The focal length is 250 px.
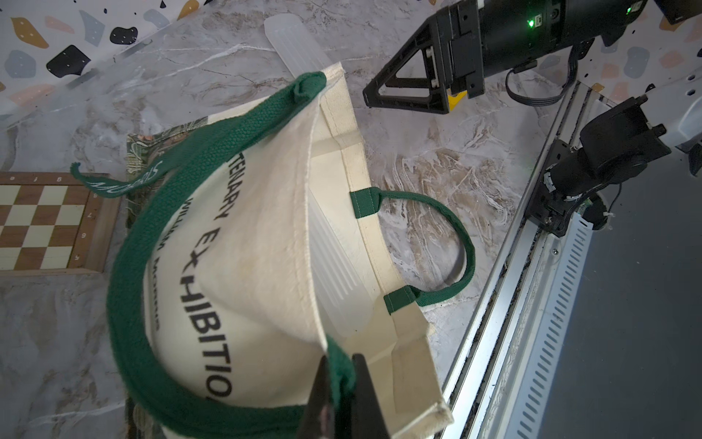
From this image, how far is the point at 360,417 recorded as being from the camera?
6.8 cm

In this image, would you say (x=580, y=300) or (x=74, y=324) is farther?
(x=580, y=300)

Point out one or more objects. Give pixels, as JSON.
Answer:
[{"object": "translucent pencil case", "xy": [333, 266]}]

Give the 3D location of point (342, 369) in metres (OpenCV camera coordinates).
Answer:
(-0.002, 0.043, 0.080)

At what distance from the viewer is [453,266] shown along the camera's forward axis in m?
0.387

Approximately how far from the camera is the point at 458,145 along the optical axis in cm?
47.2

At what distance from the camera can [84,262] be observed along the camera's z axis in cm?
28.6

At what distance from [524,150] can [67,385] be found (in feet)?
2.492

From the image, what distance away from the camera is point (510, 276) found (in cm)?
39.9

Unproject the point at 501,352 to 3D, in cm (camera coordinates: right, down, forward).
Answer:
(22.2, 16.6, 35.4)

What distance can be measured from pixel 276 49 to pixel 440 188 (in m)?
0.407

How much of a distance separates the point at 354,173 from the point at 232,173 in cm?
18.5

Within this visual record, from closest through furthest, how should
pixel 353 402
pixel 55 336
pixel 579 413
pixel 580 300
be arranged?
pixel 353 402 → pixel 55 336 → pixel 579 413 → pixel 580 300

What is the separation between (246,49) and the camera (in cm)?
47.8

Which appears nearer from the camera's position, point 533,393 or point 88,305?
point 88,305

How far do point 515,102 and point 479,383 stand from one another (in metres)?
0.532

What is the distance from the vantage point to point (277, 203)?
111 mm

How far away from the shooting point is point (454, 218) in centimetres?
40.4
